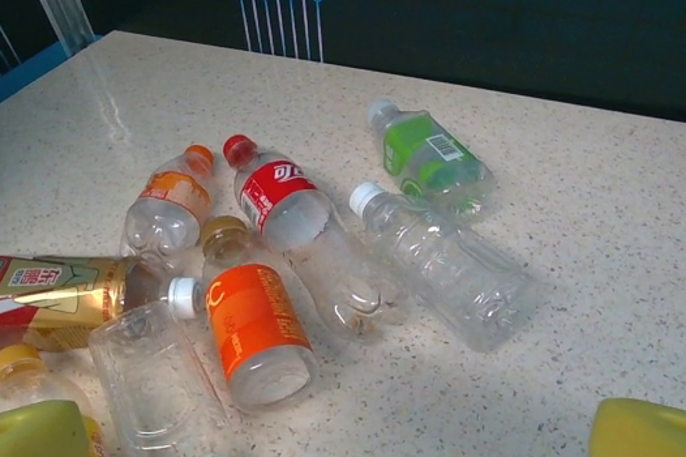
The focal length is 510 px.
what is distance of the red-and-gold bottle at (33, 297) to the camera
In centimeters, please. Its depth is about 34 centimeters.
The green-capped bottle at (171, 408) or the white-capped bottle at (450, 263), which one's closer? The closer one is the green-capped bottle.
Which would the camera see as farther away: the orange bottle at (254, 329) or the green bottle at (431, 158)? It would be the green bottle.
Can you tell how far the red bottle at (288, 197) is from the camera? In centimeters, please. Depth: 40 centimeters.
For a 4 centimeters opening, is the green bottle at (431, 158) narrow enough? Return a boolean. false
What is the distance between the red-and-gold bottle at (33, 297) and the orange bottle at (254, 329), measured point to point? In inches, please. Close to 6 inches.
